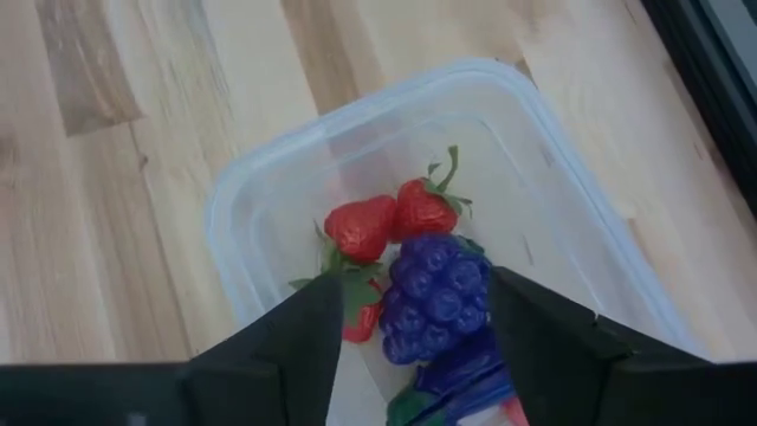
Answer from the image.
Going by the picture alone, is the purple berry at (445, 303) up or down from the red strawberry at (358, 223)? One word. down
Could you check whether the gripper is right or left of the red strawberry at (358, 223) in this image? right
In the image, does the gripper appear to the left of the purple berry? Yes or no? yes
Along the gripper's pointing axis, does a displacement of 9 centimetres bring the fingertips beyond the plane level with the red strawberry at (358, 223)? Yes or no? yes
